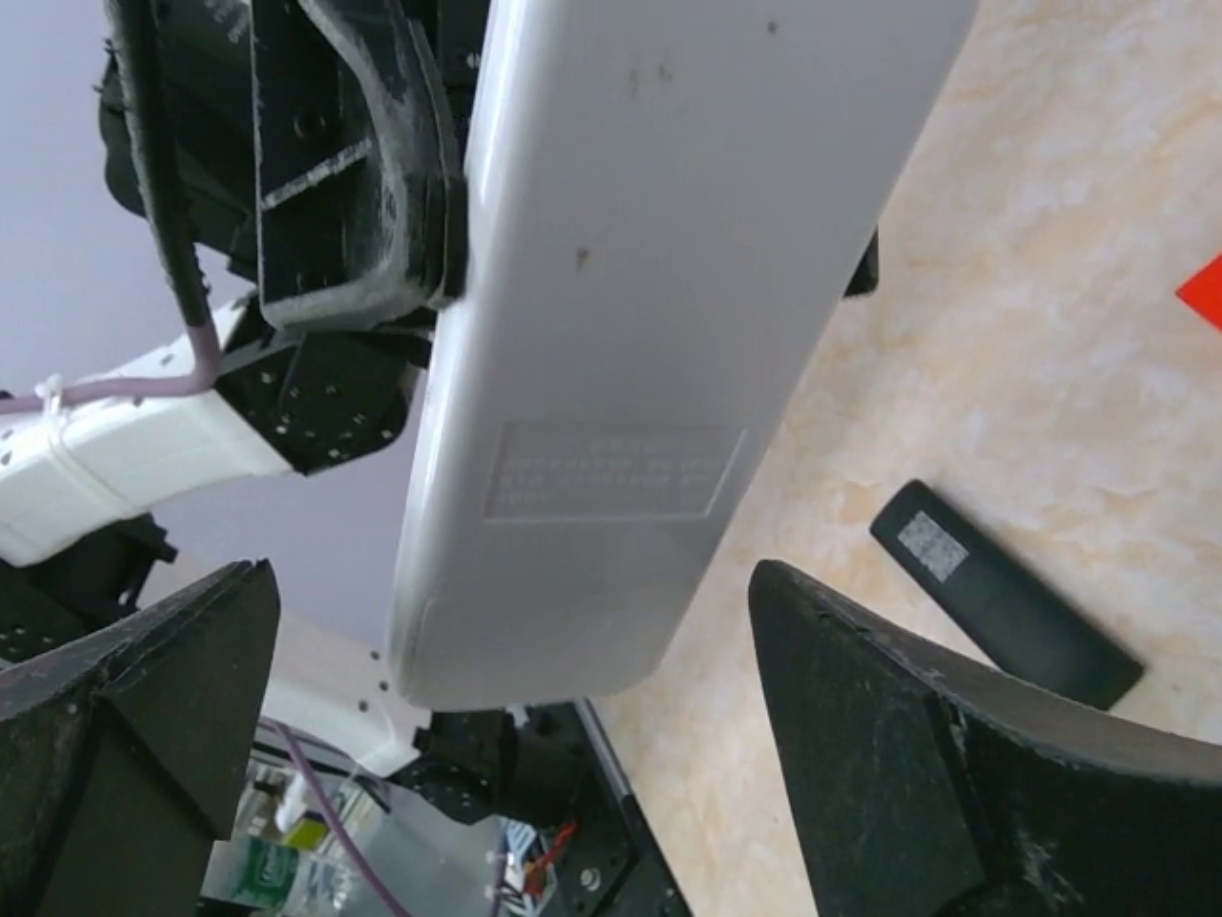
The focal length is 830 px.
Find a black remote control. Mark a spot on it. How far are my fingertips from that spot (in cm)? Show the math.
Where the fingertips would meet: pixel (507, 578), depth ≈ 14.9 cm
Black remote control: pixel (1037, 639), depth ≈ 34.5 cm
Forward = object depth − fingertip depth = 34.5 − 14.9 = 19.6 cm
Right of the fingertips ≈ 21.8 cm
Down from the fingertips ≈ 5.3 cm
Straight-line distance = √(forward² + right² + down²) = √(19.6² + 21.8² + 5.3²) = 29.8 cm
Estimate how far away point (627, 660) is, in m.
0.155
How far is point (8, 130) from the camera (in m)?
0.658
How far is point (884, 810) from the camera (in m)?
0.093
